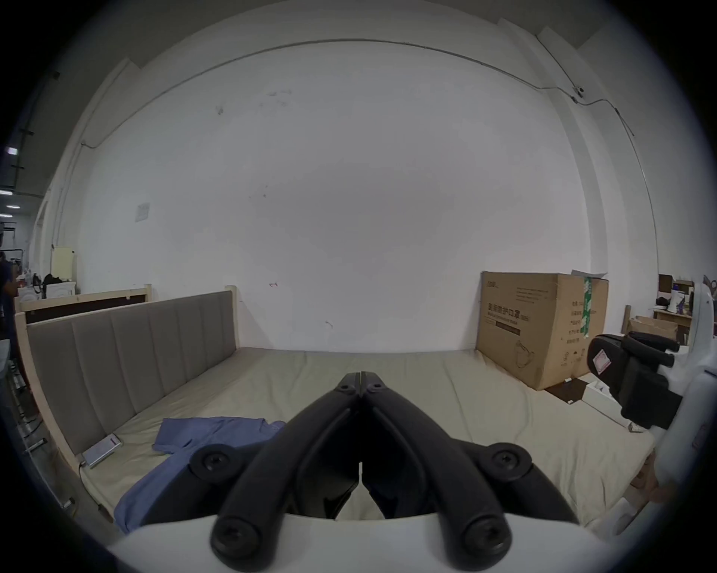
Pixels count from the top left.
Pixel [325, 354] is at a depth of 114 cm.
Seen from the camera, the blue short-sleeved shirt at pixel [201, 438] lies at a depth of 37 cm.
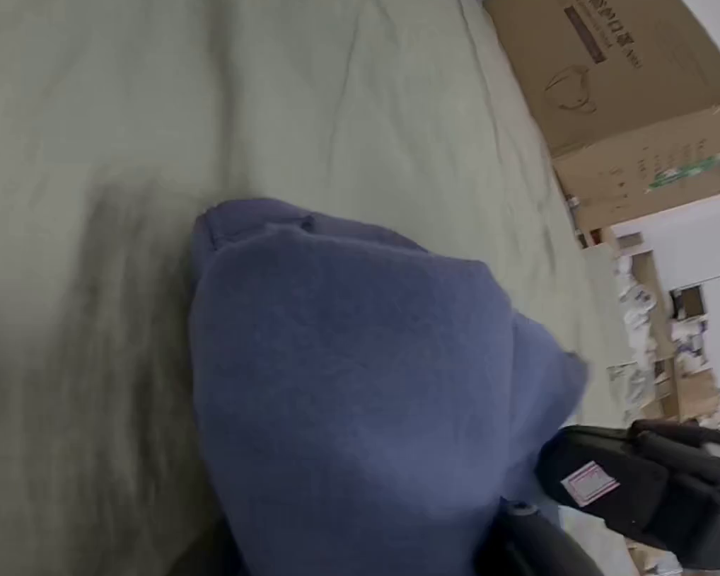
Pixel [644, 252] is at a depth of 152 cm.
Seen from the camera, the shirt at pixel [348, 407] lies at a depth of 7 cm.
